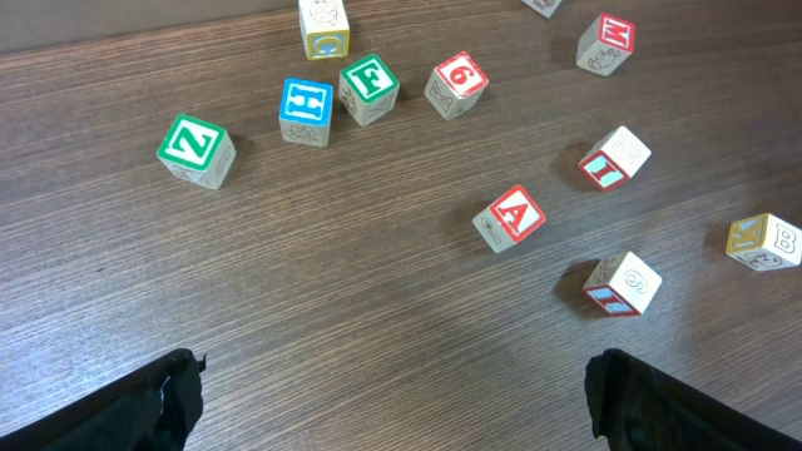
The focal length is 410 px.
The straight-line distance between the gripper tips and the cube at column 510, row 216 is 7.2 inches.
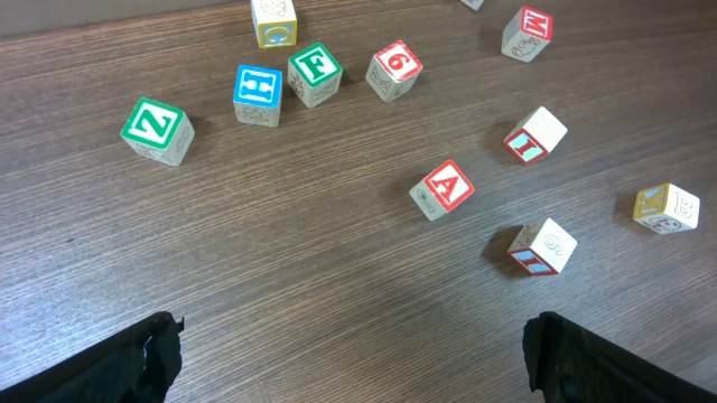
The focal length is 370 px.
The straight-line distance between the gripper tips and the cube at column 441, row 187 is 6.9 inches.
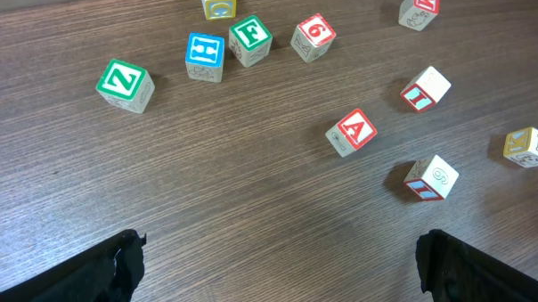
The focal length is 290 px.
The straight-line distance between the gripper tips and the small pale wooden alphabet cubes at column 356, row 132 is 7.1 inches.
